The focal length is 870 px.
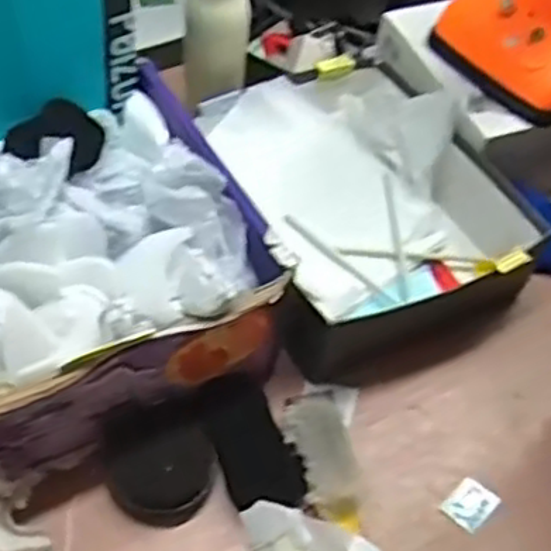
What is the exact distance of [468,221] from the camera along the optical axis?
3.028 ft

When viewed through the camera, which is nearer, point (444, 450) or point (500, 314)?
point (444, 450)

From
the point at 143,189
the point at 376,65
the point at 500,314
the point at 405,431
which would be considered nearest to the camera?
the point at 143,189

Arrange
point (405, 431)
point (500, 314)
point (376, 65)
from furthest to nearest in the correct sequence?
point (376, 65) → point (500, 314) → point (405, 431)

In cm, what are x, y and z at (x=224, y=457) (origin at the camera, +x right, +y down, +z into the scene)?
(-4.5, 15.9, 74.9)

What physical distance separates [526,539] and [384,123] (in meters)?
0.441

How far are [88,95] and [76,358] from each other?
0.289 metres

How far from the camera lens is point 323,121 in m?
0.936

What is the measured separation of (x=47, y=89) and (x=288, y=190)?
0.869ft

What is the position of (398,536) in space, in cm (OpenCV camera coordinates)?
(10.2, 21.9, 72.7)

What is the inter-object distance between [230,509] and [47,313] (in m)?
0.231

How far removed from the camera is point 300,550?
2.068 feet

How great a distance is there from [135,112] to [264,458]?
35.5 centimetres

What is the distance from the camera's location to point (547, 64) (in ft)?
2.934

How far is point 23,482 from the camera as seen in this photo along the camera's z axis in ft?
2.307

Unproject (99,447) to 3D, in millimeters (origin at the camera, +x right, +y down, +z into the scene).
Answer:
(-154, 150, 743)

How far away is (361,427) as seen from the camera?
32.67 inches

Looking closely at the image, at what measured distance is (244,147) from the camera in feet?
3.023

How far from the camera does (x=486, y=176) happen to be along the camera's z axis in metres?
0.886

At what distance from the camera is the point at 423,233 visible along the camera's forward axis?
908 mm

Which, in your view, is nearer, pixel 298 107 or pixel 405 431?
pixel 405 431

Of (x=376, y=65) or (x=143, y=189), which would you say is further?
(x=376, y=65)

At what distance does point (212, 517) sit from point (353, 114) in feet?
1.538
